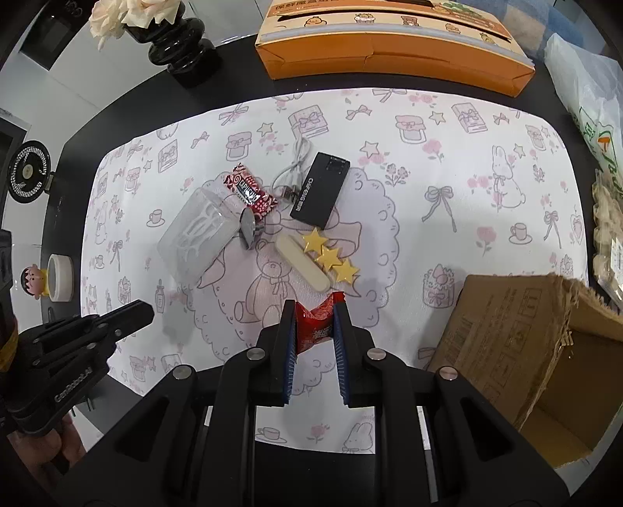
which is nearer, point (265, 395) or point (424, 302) point (265, 395)
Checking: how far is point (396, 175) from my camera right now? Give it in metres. around 0.183 meters
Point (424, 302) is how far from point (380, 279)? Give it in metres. around 0.041 meters
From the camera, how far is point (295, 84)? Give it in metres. around 0.219 meters
